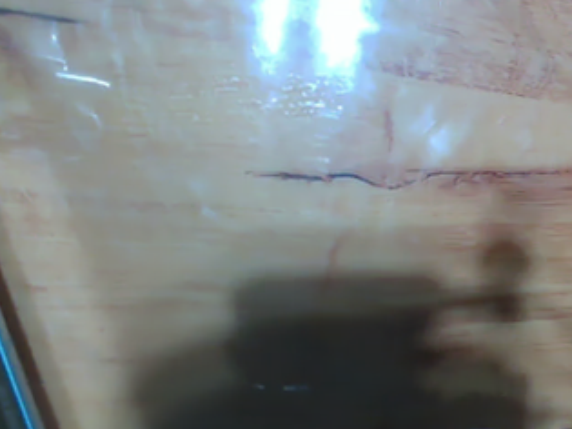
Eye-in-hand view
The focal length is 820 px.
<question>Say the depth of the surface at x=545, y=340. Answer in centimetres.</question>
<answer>Approx. 41.7 centimeters</answer>
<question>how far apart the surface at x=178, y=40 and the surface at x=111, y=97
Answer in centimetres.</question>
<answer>Approx. 4.2 centimeters</answer>
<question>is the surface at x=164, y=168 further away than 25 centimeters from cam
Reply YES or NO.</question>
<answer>YES</answer>
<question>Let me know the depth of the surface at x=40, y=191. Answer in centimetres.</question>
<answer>Approx. 41.5 centimeters</answer>
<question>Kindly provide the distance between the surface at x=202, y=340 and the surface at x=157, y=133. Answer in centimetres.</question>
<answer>Approx. 10.5 centimeters</answer>
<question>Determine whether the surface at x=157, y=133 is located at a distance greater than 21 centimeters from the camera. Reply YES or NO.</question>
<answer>YES</answer>
